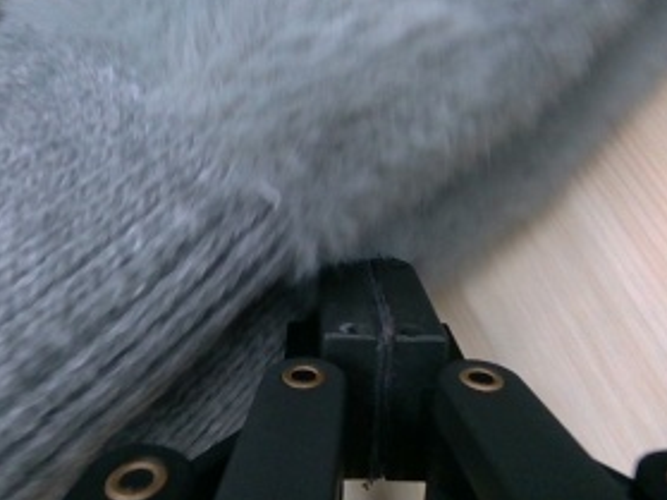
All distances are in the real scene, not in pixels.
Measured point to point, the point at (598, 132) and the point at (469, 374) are eight centimetres apart.
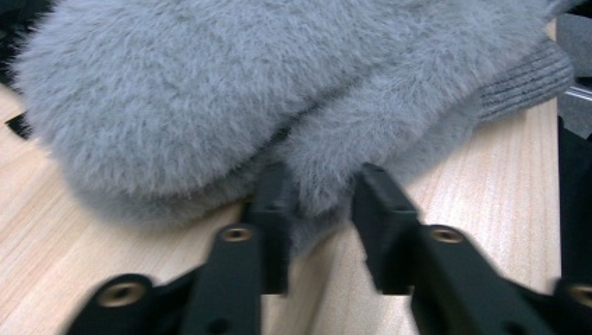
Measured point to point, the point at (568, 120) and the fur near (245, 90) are one hundred sixty centimetres apart.
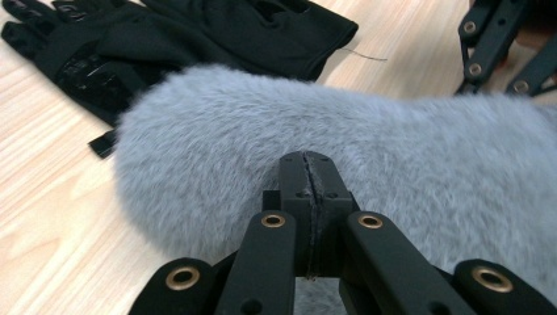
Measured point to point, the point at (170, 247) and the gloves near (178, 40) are sixteen centimetres apart.
